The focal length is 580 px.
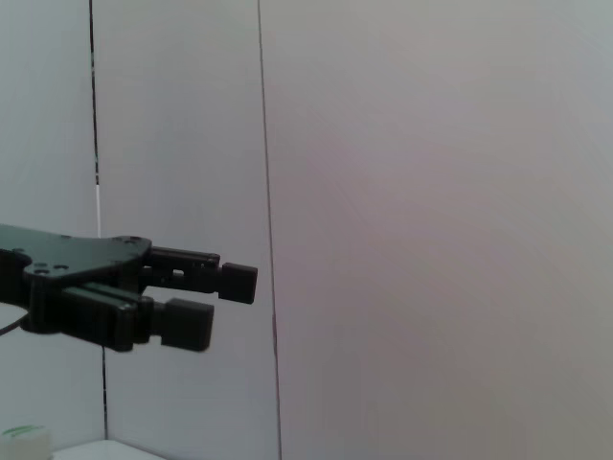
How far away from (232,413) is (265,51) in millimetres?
454

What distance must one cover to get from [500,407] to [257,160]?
391 millimetres

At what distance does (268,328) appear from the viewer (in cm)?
70.1

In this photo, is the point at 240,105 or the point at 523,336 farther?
the point at 240,105

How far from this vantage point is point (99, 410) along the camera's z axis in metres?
0.953

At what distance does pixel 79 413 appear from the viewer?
0.931m

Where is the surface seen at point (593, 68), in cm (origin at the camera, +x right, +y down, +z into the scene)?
(21.5, -12.5, 45.0)

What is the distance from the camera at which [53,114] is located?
917 mm

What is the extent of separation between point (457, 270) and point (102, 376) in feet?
2.201

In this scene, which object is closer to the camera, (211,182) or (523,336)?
(523,336)

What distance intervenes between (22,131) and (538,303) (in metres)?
0.771

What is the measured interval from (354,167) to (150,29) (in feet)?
1.453

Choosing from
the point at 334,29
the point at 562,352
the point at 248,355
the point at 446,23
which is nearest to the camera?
the point at 562,352

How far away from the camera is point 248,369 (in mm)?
726

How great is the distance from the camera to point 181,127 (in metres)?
0.815

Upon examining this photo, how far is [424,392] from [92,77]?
74.6 centimetres

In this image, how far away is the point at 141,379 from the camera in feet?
2.924

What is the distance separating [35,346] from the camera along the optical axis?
0.886 meters

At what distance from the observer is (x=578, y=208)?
0.460 metres

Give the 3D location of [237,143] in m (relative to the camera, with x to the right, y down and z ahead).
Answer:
(-0.096, -0.112, 0.736)

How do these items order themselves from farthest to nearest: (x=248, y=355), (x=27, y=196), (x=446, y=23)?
(x=27, y=196) > (x=248, y=355) > (x=446, y=23)

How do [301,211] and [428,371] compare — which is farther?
[301,211]

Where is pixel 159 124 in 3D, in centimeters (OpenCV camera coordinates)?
(-22.4, -15.7, 85.1)
